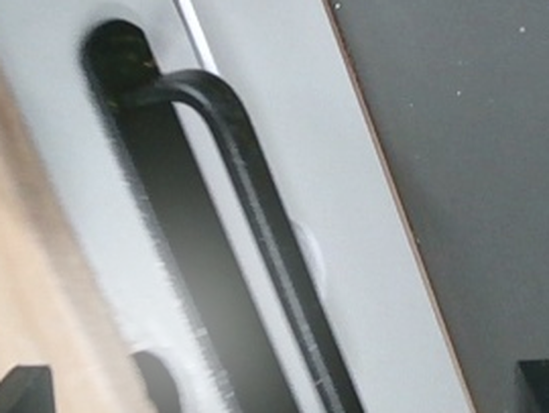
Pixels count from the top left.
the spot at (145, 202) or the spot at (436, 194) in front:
the spot at (145, 202)
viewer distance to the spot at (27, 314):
20.5 centimetres
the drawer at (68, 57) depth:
21.0 centimetres
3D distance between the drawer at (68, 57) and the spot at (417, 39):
19.1 centimetres
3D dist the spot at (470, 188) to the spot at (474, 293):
5.8 centimetres
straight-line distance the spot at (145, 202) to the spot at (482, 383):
25.6 centimetres
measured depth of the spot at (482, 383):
41.5 centimetres
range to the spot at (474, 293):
39.6 centimetres
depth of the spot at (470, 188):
37.3 centimetres
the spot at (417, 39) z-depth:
35.3 centimetres
